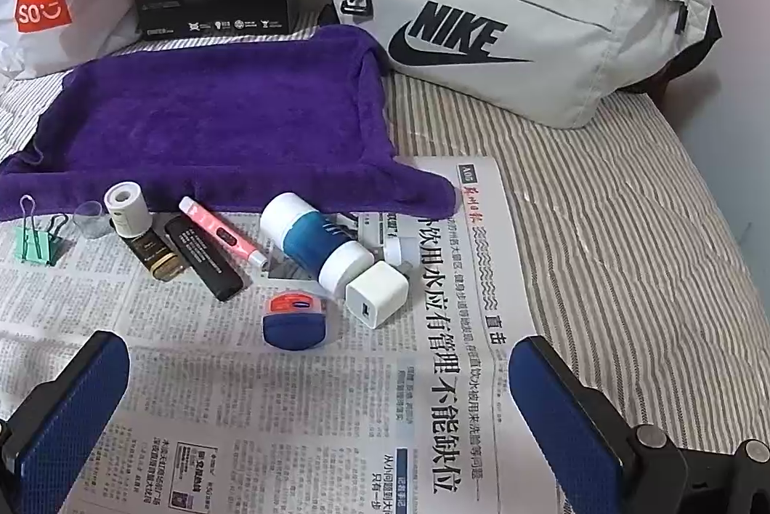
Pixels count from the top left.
(1) How far is the white tape roll from me, looking through this camera (inches)? Tell me briefly.
Solution: Close to 11.6 inches.
(2) Teleop here, how wide is the white charger cube so I can set the jaws (inches)? Tell me briefly.
Solution: I'd say 1.5 inches.
(3) Figure out whether the pink pen or the white charger cube is nearer the camera. Tell me briefly.
Solution: Pretty sure it's the white charger cube.
(4) What's the as-the-crow-flies distance from the white charger cube at pixel (x=377, y=292) to the white tape roll at pixel (x=127, y=207) (inches)? Tell me briefly.
Solution: roughly 7.1 inches
